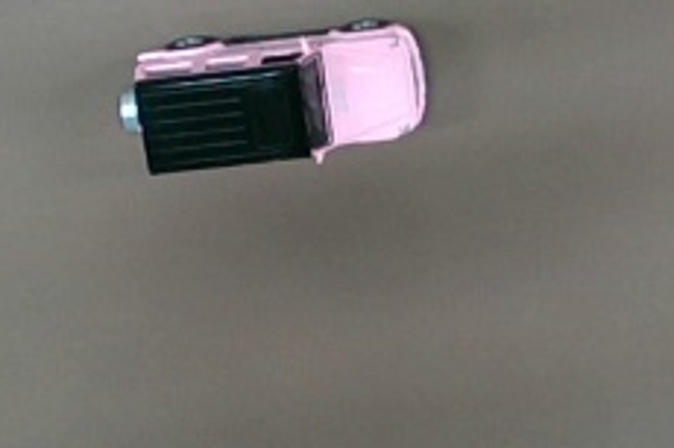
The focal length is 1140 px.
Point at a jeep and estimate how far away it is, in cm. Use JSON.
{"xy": [276, 101], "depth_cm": 48.0}
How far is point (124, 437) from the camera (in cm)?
57.2
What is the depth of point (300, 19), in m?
0.52
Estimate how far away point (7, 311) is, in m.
0.55
